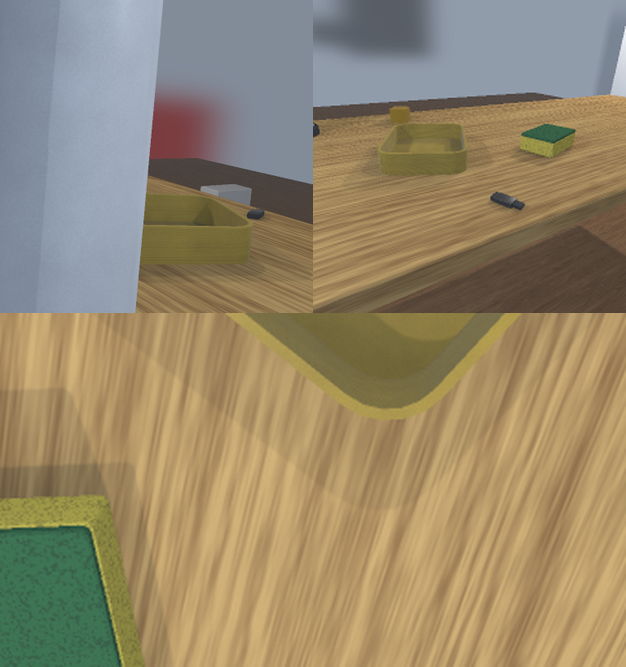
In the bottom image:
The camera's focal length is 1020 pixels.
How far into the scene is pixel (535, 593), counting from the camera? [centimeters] 46.7 centimeters
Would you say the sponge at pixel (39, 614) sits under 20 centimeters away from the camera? no
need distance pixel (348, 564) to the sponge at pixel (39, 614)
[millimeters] 136 millimeters
